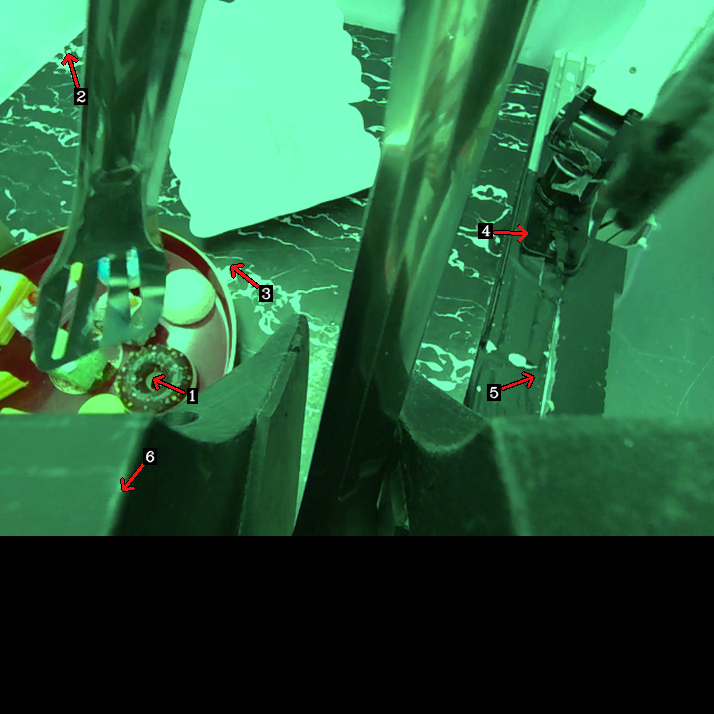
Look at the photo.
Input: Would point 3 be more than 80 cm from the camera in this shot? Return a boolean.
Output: False
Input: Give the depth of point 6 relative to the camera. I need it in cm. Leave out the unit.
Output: 3.1
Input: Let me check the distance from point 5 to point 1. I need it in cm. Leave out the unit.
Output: 35.9
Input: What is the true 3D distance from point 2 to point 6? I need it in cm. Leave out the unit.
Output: 86.8
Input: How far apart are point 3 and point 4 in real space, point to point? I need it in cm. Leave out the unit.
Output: 33.4
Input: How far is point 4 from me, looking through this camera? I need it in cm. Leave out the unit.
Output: 55.9
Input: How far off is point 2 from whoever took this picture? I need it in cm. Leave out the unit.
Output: 71.1
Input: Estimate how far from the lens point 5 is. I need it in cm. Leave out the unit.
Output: 47.5
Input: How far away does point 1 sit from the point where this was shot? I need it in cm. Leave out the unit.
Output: 43.3
